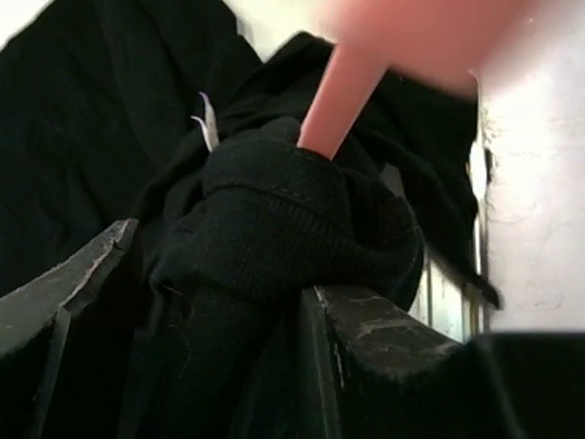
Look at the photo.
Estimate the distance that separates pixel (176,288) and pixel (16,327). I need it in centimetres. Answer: 2.8
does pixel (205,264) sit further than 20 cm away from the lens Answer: No
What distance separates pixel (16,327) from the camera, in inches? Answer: 3.1
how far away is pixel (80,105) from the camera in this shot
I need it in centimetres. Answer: 48.5
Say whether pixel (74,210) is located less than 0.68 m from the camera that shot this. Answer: Yes
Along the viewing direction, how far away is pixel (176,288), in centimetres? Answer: 10.1
